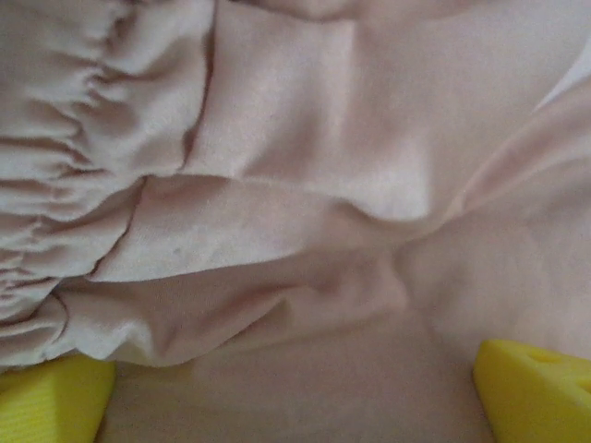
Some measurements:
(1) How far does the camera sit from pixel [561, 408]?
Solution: 66 millimetres from the camera.
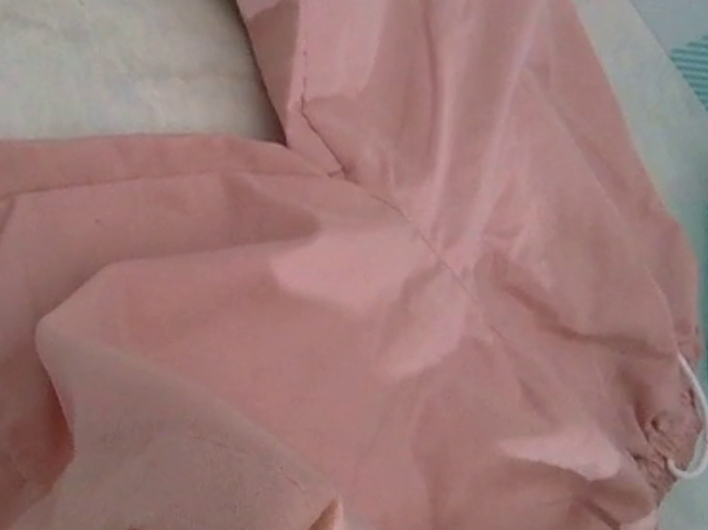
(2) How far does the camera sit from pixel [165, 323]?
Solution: 232 millimetres from the camera.
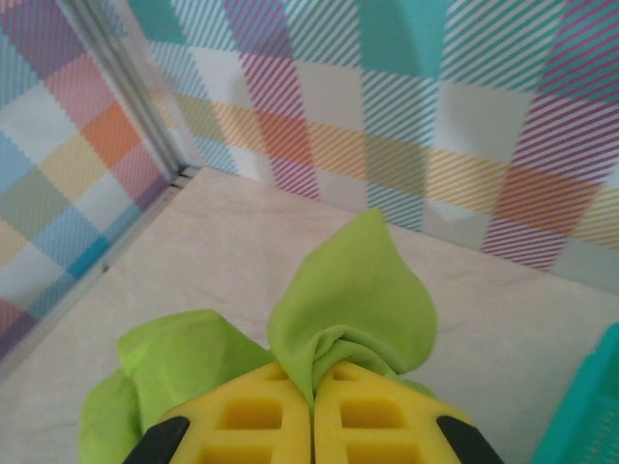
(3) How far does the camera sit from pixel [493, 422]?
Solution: 412 millimetres from the camera.
